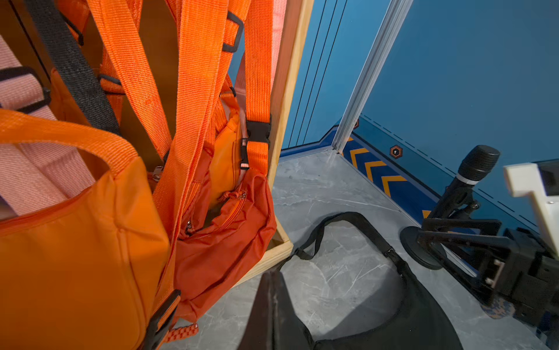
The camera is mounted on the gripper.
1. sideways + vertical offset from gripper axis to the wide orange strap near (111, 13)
It's 132 mm to the left and 124 mm up.
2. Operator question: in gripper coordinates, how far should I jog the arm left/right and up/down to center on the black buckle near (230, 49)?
In the gripper's frame, pointing the fingers straight at the black buckle near (230, 49) calls for a shift of 42 mm to the left and 101 mm up.
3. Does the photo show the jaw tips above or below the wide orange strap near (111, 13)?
The jaw tips appear below the wide orange strap near (111, 13) in the photo.
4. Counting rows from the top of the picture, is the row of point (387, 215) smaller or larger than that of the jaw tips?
The row number is smaller for point (387, 215).
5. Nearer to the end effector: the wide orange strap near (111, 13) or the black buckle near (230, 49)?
My pick is the black buckle.
